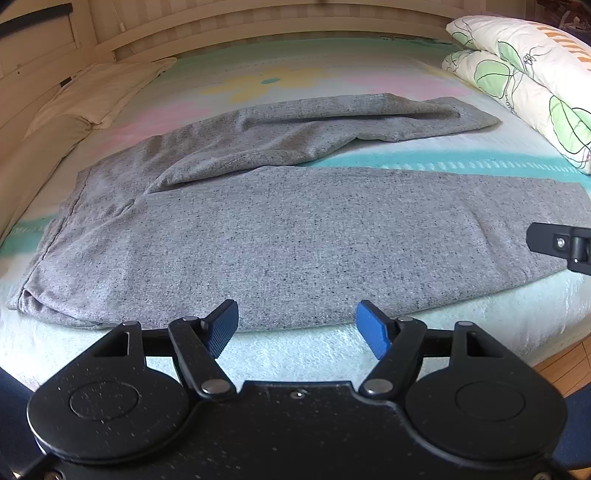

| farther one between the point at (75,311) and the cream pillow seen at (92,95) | cream pillow seen at (92,95) |
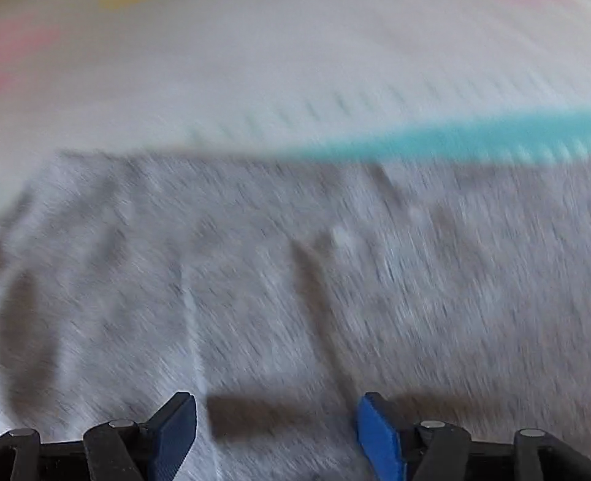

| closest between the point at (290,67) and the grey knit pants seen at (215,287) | grey knit pants seen at (215,287) |
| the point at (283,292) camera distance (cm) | 23 |
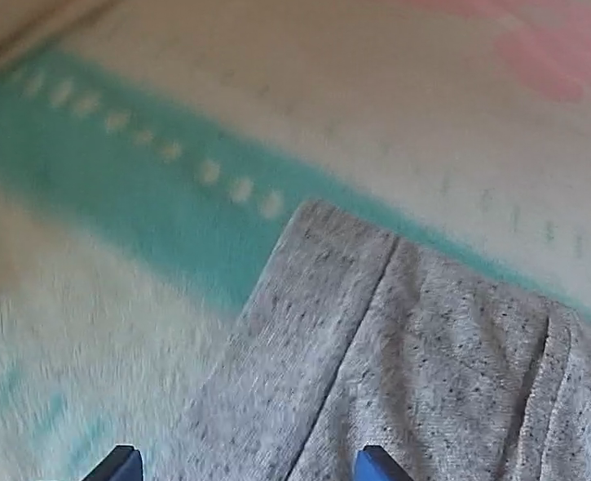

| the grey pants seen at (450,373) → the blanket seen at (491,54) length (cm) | 25 |
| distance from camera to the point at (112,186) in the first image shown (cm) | 31 |
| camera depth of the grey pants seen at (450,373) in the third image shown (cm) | 22 |
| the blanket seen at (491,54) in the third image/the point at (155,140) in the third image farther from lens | blanket seen at (491,54) in the third image |
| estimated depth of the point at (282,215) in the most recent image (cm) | 27 |
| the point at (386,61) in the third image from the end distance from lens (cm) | 70 |
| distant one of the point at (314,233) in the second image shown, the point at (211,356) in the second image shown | point at (314,233) in the second image shown |
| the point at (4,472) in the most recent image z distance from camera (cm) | 19 |
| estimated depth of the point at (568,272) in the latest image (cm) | 27 |
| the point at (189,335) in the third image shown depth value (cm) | 23 |
